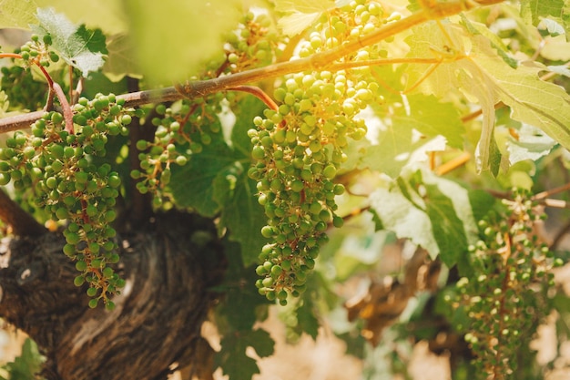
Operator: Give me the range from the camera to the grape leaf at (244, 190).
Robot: Around 24.7 inches.
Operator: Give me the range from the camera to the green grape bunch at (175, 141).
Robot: Around 22.7 inches.
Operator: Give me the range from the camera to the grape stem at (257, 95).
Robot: Around 19.1 inches.
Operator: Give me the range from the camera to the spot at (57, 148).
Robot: Around 17.7 inches.
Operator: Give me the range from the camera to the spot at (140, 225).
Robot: Around 25.9 inches.
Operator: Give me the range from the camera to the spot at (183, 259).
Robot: Around 25.5 inches.
